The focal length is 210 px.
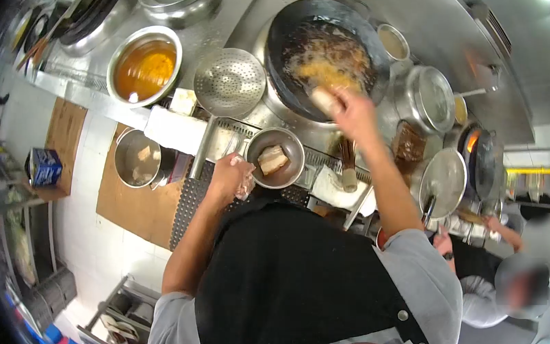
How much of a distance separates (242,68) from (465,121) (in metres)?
1.289

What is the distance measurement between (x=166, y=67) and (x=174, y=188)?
38.48 inches

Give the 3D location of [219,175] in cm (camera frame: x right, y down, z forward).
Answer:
(-12.5, 0.7, 46.2)

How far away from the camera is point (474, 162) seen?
83.9 centimetres

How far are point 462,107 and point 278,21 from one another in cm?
114.5

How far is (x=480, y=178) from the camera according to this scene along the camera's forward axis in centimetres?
84.9

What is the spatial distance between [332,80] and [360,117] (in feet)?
0.932

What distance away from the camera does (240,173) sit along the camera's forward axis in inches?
18.79

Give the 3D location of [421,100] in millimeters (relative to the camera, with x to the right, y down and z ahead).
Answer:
(640, -311, 728)

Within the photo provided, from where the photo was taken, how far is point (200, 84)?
2.088 ft

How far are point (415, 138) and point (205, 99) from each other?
3.261 ft

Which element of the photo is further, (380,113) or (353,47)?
(380,113)

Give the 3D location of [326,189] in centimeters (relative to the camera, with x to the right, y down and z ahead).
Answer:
(18.5, 6.2, 73.9)

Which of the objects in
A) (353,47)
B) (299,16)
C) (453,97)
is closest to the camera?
(299,16)

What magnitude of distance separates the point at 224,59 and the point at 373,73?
21.20 inches

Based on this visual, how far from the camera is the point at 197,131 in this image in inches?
25.19

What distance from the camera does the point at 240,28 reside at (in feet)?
2.445

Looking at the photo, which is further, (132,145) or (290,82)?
(132,145)

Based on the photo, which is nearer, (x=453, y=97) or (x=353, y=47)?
(x=353, y=47)

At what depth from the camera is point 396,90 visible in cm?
86.7

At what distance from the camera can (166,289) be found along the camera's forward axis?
368mm

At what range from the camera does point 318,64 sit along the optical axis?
1.994ft

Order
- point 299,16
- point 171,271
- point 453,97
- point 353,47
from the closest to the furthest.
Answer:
point 171,271, point 299,16, point 353,47, point 453,97
